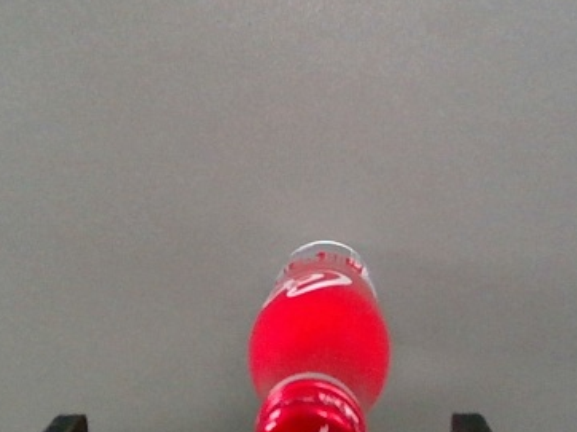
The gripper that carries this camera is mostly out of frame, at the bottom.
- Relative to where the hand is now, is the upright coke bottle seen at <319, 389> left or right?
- Right.
